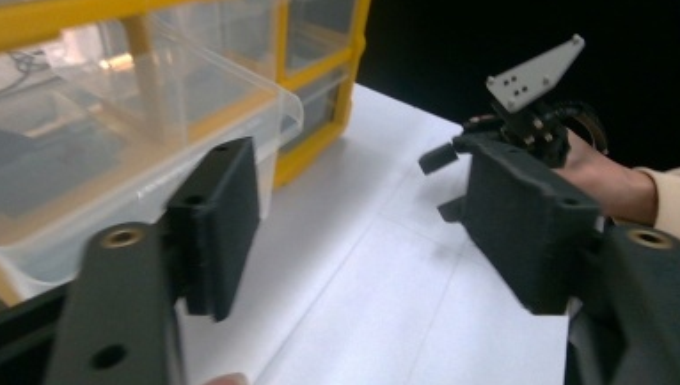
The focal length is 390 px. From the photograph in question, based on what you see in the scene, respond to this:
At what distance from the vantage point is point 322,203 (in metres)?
0.405

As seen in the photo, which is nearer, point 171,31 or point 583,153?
point 171,31

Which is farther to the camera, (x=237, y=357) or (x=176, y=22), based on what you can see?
(x=237, y=357)

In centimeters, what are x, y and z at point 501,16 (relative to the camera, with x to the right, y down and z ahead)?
(34.4, -37.5, 82.7)

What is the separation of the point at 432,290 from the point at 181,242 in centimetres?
30.1

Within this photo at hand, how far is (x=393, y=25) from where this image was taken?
948mm

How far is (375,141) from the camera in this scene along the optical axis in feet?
1.675

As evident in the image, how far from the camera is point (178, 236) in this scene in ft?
0.267

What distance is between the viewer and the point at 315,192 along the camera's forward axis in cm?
41.5

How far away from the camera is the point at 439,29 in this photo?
0.900 metres

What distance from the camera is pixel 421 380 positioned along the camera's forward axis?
0.284 meters

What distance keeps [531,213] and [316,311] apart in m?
0.251

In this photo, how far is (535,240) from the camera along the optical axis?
0.085 metres

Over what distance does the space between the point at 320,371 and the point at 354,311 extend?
0.191 ft

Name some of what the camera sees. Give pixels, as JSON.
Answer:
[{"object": "clear drawer", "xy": [130, 139]}]

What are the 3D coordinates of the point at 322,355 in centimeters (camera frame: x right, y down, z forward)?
(-1.3, 12.2, 28.4)

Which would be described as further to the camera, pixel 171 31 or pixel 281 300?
pixel 281 300
